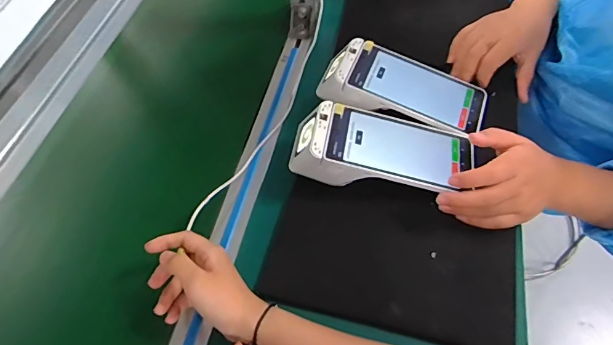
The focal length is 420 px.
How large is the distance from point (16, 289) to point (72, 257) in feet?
0.28

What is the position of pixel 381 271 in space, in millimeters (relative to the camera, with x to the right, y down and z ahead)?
(78, 100, 432)

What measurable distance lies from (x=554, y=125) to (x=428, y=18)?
24.2 centimetres

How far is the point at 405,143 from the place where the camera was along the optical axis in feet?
1.55

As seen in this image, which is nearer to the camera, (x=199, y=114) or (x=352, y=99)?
(x=352, y=99)

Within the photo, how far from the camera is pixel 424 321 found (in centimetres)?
40.4

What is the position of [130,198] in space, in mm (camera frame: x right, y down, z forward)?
(-307, 44, 750)

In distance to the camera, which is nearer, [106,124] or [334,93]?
[334,93]

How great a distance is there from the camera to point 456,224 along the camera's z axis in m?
0.45

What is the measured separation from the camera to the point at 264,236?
0.48 metres

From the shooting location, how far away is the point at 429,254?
0.43m

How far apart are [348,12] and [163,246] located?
456mm

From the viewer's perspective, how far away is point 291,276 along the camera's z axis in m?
0.45

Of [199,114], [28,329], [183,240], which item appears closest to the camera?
[183,240]

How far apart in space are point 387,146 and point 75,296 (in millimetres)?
535

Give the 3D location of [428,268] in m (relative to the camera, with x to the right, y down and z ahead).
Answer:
(0.125, 0.097, 0.429)

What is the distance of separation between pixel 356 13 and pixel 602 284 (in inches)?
36.42

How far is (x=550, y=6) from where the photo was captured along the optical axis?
542mm

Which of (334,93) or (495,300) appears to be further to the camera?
(334,93)

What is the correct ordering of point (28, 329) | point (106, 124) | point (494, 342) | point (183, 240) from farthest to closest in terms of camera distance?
point (106, 124) > point (28, 329) > point (183, 240) > point (494, 342)

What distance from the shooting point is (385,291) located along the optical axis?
42.3cm

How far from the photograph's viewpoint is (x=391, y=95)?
50.2cm

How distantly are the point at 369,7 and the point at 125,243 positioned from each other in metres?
0.57
